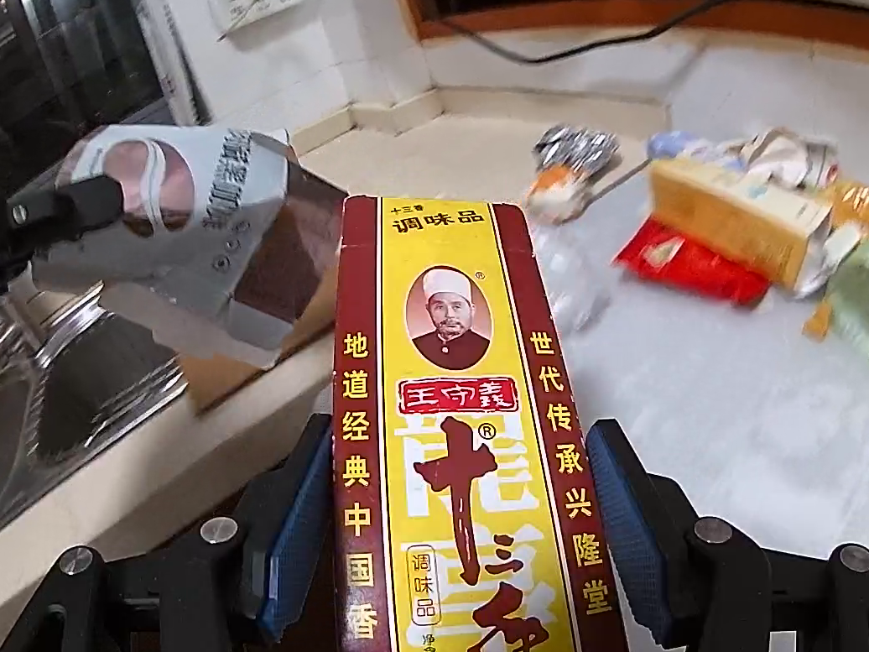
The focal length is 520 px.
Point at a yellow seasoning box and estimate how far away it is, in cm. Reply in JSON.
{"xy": [476, 578], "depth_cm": 8.7}
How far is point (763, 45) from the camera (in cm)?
34.4
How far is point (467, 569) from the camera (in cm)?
8.8
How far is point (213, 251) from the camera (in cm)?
16.6
